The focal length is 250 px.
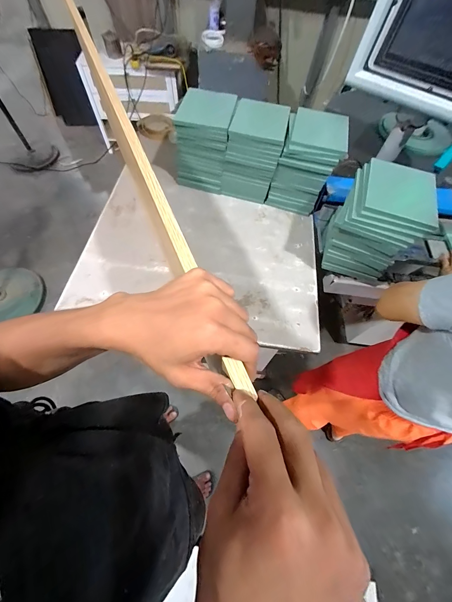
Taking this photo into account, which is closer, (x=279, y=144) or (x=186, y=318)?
(x=186, y=318)

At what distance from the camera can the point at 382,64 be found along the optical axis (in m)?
0.66

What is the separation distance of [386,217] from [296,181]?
1.054 feet

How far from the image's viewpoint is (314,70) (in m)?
1.91

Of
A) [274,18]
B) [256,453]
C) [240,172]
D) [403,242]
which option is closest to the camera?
[256,453]

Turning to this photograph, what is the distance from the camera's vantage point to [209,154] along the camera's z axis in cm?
77.4

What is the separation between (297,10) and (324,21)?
198 mm

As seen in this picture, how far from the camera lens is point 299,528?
118 mm

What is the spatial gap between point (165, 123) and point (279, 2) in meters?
1.49

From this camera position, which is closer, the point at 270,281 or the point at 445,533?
the point at 270,281

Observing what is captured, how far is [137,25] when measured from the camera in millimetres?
1770

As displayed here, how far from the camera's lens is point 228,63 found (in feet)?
5.10

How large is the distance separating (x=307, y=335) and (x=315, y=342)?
0.083 ft

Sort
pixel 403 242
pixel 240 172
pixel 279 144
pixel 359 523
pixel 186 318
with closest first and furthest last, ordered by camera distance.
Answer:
pixel 186 318 < pixel 403 242 < pixel 279 144 < pixel 240 172 < pixel 359 523

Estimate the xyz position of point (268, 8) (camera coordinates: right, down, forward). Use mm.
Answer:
(284, -1958, 1657)

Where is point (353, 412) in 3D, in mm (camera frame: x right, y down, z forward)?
(353, 308, 698)

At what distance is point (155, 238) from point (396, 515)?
1.60 metres

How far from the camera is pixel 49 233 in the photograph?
1870mm

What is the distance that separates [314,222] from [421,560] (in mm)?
1458

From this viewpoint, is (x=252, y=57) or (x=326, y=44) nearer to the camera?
(x=252, y=57)

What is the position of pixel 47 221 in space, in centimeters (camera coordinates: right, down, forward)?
(-134.4, -60.1, 190.8)

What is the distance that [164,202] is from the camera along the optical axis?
12.34 inches

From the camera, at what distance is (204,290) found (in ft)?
0.73
